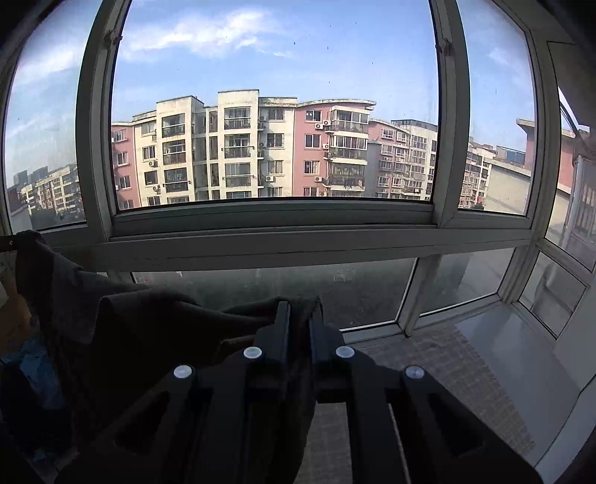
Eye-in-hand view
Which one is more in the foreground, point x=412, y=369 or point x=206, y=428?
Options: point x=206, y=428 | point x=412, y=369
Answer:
point x=206, y=428
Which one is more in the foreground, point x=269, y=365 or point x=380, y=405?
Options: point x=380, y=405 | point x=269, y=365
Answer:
point x=380, y=405
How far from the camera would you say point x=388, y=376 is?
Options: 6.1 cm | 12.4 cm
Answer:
6.1 cm
